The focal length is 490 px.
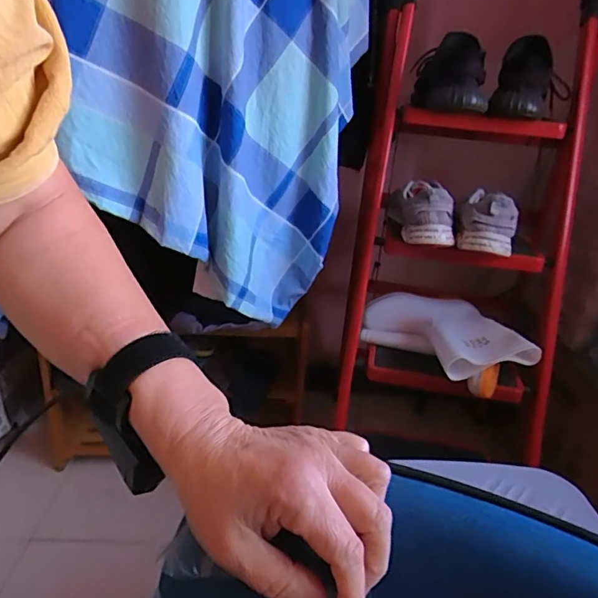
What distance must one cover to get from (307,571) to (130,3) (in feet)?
2.26

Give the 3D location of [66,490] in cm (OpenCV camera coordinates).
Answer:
(-56.7, 46.8, 125.1)

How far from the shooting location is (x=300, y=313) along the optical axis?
3.885 feet

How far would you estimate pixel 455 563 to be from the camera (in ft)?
0.89

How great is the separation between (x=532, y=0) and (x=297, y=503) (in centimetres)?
111.5

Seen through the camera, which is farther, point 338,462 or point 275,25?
point 275,25

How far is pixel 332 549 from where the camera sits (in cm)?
24.6

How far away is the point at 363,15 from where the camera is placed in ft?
2.93

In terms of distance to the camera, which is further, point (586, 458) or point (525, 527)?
point (586, 458)

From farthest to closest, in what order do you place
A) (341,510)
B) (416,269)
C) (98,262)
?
(416,269), (98,262), (341,510)

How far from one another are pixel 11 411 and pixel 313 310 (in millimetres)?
880

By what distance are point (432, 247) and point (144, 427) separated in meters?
0.68

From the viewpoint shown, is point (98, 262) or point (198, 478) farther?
point (98, 262)

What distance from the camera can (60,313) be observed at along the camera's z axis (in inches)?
12.32

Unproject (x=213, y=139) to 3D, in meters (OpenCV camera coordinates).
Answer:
(-0.128, -0.241, 0.735)

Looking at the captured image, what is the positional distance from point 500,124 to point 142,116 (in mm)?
570

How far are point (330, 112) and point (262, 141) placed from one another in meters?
0.12

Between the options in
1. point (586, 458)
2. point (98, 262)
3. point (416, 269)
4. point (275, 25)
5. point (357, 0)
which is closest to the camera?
point (98, 262)

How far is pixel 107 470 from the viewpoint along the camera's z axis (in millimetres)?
1288

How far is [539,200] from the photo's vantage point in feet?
3.39

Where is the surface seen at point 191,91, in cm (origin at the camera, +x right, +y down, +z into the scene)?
(-15.0, -29.1, 68.1)

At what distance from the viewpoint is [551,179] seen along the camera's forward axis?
0.98m

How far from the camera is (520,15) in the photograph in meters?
0.97
